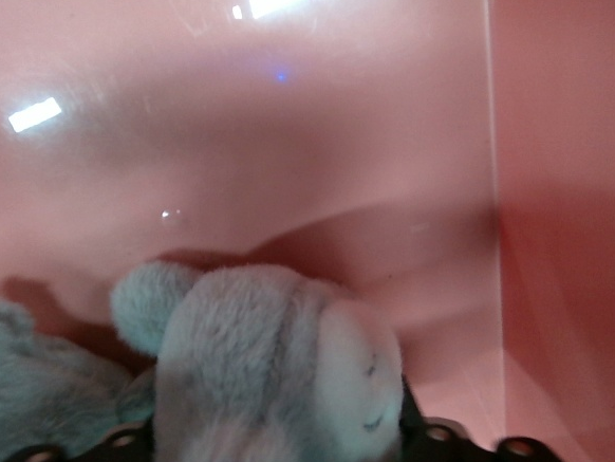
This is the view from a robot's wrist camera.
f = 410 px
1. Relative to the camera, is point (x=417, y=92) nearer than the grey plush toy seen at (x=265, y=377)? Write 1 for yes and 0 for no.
0
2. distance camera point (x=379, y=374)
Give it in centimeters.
10.5 cm
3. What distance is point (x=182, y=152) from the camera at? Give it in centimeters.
13.3 cm
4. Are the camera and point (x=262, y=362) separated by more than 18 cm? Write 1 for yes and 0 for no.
0
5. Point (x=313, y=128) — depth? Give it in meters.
0.130 m
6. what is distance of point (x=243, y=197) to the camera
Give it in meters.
0.139 m
